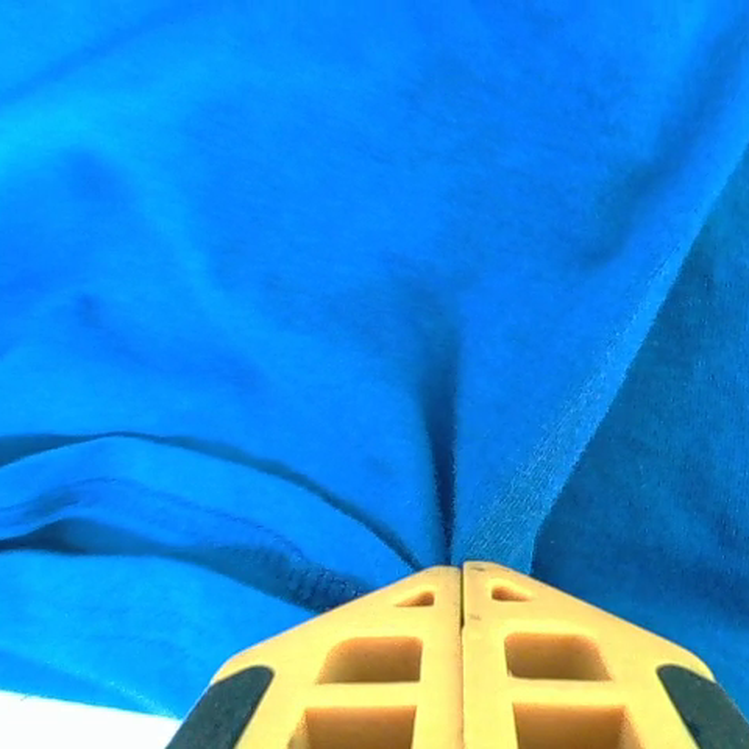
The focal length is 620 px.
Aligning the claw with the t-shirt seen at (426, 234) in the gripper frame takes 0.6 cm to the left and 4.6 cm up.
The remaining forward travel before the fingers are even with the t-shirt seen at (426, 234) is 3.8 cm.
